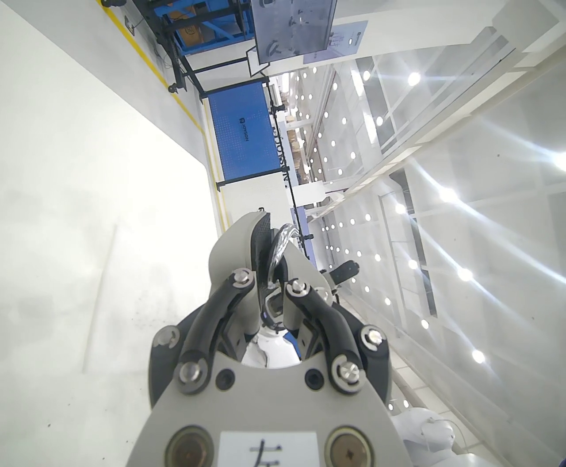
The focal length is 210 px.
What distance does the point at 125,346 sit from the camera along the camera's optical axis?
0.28 meters

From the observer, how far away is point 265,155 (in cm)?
340.6

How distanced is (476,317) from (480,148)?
414.7cm

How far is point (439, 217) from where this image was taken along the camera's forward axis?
565.2cm

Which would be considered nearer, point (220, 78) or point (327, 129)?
point (220, 78)

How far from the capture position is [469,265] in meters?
5.04

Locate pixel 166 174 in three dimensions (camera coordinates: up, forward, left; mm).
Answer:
(136, 477, 248)

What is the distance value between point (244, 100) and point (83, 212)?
3.81m

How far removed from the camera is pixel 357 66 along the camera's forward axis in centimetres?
568.6

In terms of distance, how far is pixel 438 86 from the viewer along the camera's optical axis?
490.0 cm

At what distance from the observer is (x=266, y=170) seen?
134.31 inches

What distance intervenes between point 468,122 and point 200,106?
6.35 m

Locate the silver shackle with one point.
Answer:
(279, 250)

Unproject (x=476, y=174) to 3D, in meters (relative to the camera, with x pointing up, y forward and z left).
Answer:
(1.453, 4.940, -4.987)

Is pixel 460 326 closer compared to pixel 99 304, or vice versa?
pixel 99 304

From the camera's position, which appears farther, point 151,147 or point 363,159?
point 363,159

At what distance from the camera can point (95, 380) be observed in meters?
0.23

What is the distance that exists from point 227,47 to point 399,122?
499.0 centimetres
